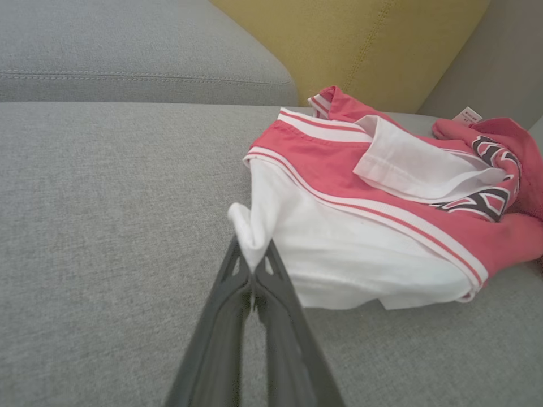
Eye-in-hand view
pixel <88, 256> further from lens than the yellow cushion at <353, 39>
No.
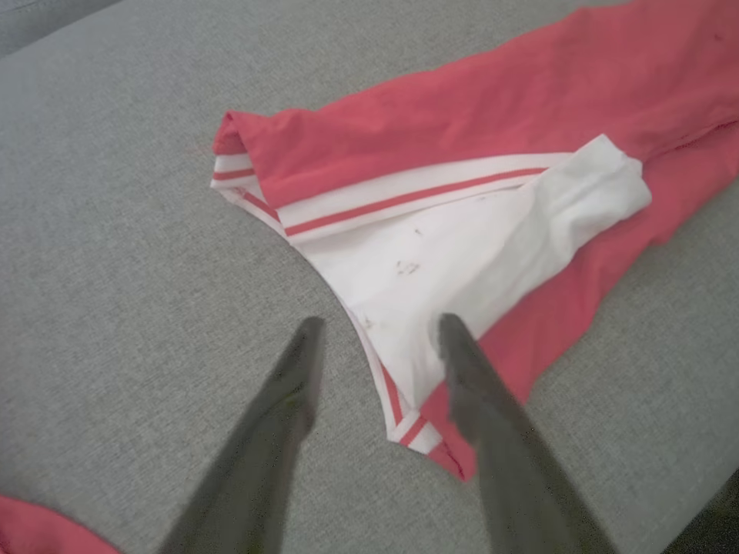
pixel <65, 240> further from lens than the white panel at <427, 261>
Yes.
